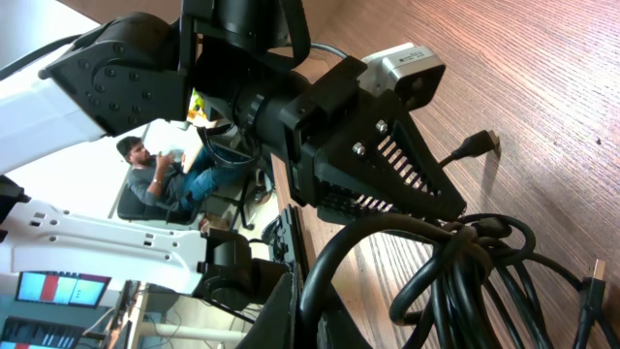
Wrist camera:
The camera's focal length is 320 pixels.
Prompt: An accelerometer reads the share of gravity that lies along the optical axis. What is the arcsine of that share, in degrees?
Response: 30

